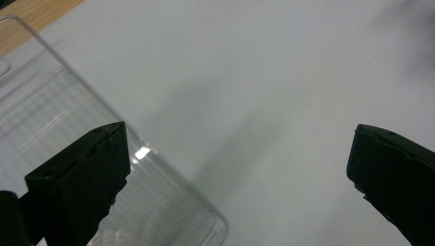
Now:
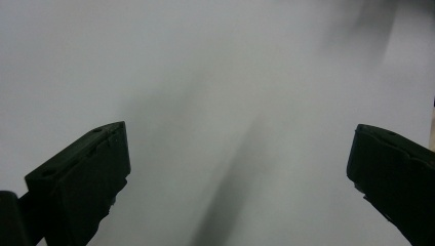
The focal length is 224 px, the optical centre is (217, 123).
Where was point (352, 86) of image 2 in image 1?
[428, 108]
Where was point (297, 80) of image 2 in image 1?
[378, 95]
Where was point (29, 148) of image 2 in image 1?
[178, 110]
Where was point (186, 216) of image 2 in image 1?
[280, 179]
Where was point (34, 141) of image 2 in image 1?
[181, 107]
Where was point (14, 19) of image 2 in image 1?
[169, 17]
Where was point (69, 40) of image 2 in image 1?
[205, 37]
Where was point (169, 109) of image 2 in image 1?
[274, 101]
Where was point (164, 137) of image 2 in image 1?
[269, 121]
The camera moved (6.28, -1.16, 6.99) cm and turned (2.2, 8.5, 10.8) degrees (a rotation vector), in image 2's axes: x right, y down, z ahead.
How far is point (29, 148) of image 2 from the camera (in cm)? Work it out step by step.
In image 1: (178, 110)
Lens distortion: small
Without the rotation = (178, 110) rotated by (-2.2, -8.5, -10.8) degrees = (142, 129)
Parallax in x = 142 − 29 = 113 px
Pixels from centre = 142 − 217 = -75 px
Depth = (focal length × move right − pixels from centre × move ahead) ÷ parallax = (224 × 6.28 − (-75) × 6.99) ÷ 113 = (1406.72 − (-524.25)) ÷ 113 = 1930.97 ÷ 113 = 17.1 cm
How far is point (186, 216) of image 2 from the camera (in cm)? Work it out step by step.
In image 1: (280, 179)
Lens distortion: small
Without the rotation = (280, 179) rotated by (-2.2, -8.5, -10.8) degrees = (256, 177)
Parallax in x = 256 − 186 = 70 px
Pixels from centre = 256 − 217 = 39 px
Depth = (focal length × move right − pixels from centre × move ahead) ÷ parallax = (224 × 6.28 − 39 × 6.99) ÷ 70 = (1406.72 − 272.61) ÷ 70 = 1134.11 ÷ 70 = 16.2 cm
